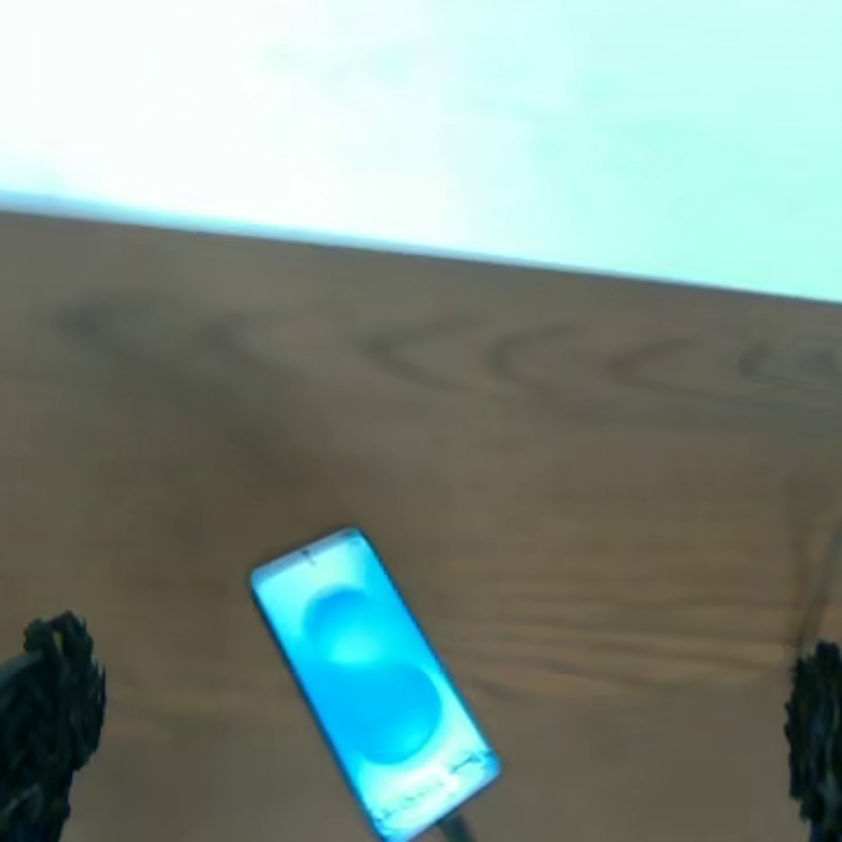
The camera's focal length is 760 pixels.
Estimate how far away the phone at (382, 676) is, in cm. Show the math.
Actual span ~ 7.1 cm
Edges: (317, 712), (432, 649)
Span in pixels = sqrt((432 - 317)**2 + (712 - 649)**2) = 131 px
Distance from the camera = focal length * actual span / span in pixels = 760 * 7.1 / 131 = 41.2 cm
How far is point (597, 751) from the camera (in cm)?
43.4
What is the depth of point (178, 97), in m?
0.467
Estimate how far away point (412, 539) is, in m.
0.472
